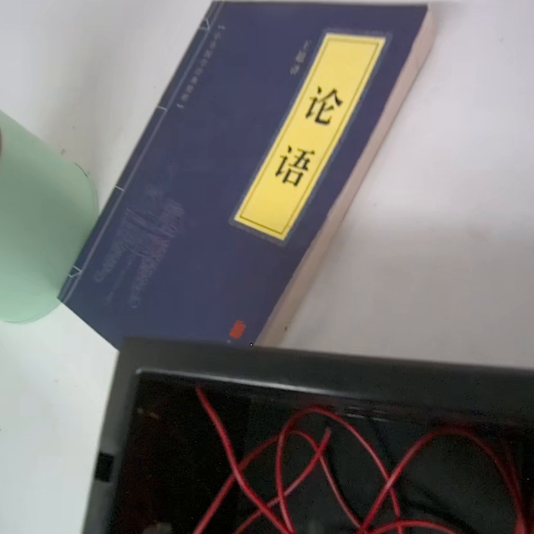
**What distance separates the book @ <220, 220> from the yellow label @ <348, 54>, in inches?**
3.5

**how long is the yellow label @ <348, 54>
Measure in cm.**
9.2

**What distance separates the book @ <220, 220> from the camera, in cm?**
20.6

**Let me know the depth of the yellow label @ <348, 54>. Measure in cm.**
19.3

